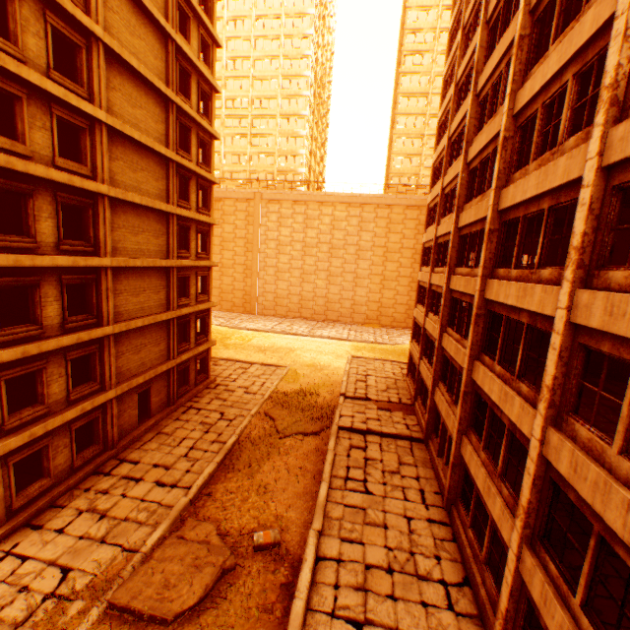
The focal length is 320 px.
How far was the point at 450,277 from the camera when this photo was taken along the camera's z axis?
52.9 feet

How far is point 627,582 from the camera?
4.88m

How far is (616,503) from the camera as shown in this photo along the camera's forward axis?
496cm

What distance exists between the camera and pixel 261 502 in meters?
13.1

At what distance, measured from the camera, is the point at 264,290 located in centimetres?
4919

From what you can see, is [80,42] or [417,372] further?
[417,372]

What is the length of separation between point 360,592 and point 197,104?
25907 mm

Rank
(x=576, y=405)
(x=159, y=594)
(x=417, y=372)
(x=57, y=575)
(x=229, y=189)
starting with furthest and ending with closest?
(x=229, y=189)
(x=417, y=372)
(x=57, y=575)
(x=159, y=594)
(x=576, y=405)

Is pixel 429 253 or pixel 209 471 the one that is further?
pixel 429 253

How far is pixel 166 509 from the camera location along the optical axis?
1259cm

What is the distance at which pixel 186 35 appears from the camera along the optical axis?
61.5 feet

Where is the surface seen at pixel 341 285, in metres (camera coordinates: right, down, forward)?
(3.91, -4.35, 47.16)

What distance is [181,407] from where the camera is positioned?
20.9 meters

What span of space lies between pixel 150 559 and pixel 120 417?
26.6 feet

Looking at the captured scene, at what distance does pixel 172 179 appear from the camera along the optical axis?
1819 centimetres

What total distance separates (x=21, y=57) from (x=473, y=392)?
62.7ft

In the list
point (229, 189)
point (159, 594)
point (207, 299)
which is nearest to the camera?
point (159, 594)

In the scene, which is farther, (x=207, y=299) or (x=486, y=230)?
(x=207, y=299)

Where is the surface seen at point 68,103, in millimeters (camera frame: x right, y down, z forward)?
(-9094, -7787, 11617)

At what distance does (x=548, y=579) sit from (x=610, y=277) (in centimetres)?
628

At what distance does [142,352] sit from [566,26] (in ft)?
74.0

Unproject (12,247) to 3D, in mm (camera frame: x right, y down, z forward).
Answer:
(-10120, -2254, 10531)

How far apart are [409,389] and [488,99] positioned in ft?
63.1
